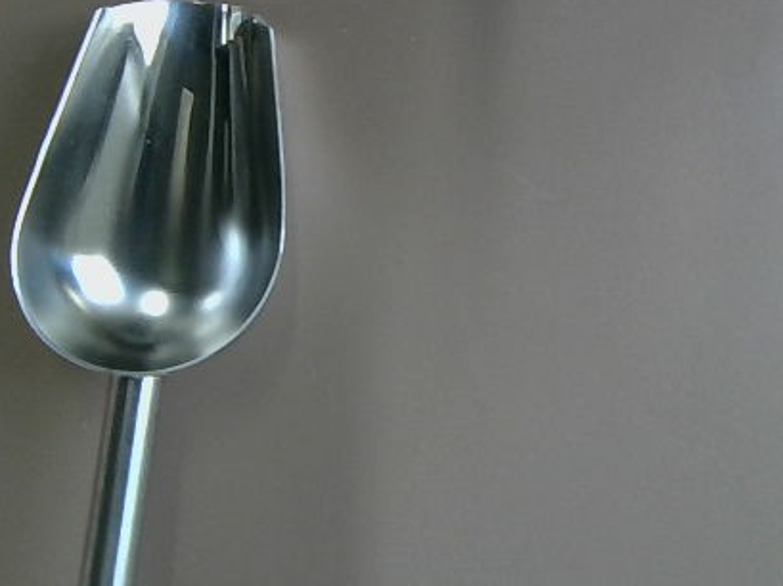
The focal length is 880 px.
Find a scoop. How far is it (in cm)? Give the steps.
Position in the image: (148, 230)
Opposite edges: (11, 275), (218, 349)
Size in pixels = √((218 − 11)² + (349 − 275)²) = 220 px
Actual size ≈ 7.9 cm
Depth = focal length × actual size ÷ size in pixels = 880 × 7.9 ÷ 220 = 31.6 cm
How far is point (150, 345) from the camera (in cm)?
33.0
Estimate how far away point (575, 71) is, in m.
0.354
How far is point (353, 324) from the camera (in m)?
0.353
